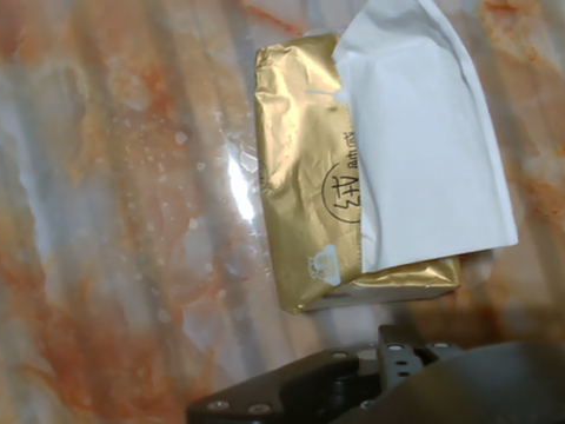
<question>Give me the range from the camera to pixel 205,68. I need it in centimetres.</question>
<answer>approx. 32.2 centimetres</answer>
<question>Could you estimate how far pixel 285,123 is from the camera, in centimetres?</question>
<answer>approx. 26.7 centimetres</answer>
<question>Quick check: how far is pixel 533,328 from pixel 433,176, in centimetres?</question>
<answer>approx. 12.9 centimetres</answer>
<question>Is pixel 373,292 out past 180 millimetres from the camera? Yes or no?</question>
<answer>yes</answer>
